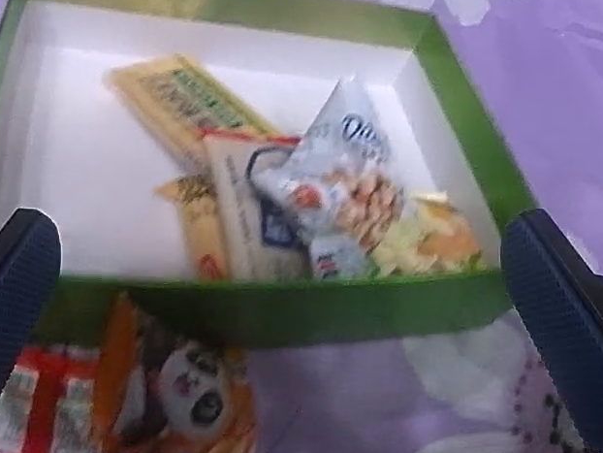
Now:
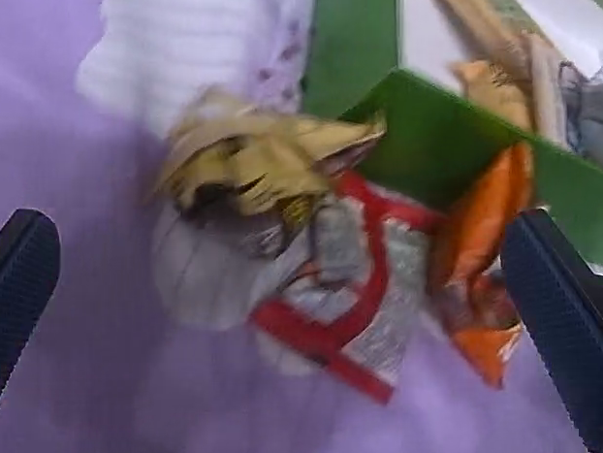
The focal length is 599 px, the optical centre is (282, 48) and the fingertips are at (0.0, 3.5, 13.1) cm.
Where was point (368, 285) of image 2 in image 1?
out of view
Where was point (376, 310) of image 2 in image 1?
out of view
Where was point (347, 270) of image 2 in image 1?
[3, 440]
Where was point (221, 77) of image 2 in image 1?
out of view
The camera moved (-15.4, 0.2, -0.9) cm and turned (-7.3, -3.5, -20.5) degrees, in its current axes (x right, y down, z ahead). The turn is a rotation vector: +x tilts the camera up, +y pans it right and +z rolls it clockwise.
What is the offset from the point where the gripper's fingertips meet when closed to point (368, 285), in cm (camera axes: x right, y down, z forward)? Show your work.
Match in image 1: out of view, so can't triangulate
Depth ≈ 20.1 cm
Right of the camera ≈ 3.1 cm
Down from the camera ≈ 8.5 cm
From the fingertips = (right, down, depth) - fingertips = (3.1, 8.5, 20.1) - (0.0, 3.5, 13.1) = (3.1, 5.0, 7.0) cm
If I closed now, would that point be between the fingertips? no
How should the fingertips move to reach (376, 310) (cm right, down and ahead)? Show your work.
Match in image 1: out of view, so can't triangulate
Depth ≈ 20.1 cm
Right of the camera ≈ 3.4 cm
Down from the camera ≈ 9.5 cm
From the fingertips = (right, down, depth) - fingertips = (3.4, 9.5, 20.1) - (0.0, 3.5, 13.1) = (3.4, 6.0, 7.0) cm
If I closed now, would that point be between the fingertips? no
